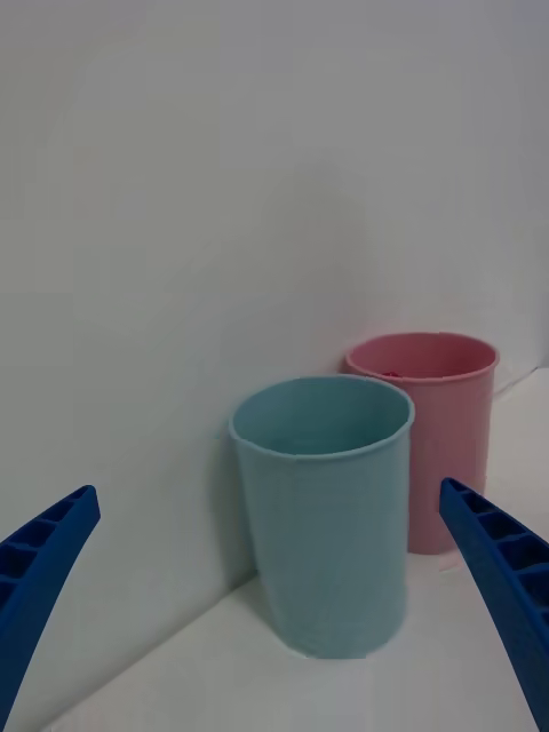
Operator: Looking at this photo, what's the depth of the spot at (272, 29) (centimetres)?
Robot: Maybe 40.7 centimetres.
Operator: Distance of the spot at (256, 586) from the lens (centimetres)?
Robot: 50.8 centimetres from the camera.
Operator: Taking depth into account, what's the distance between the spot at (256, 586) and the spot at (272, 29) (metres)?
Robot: Around 0.567 metres, point to point.
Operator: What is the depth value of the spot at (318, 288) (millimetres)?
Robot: I'd say 505 millimetres.
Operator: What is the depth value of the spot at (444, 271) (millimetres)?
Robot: 656 millimetres from the camera.
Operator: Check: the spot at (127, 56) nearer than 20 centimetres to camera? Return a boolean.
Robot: False
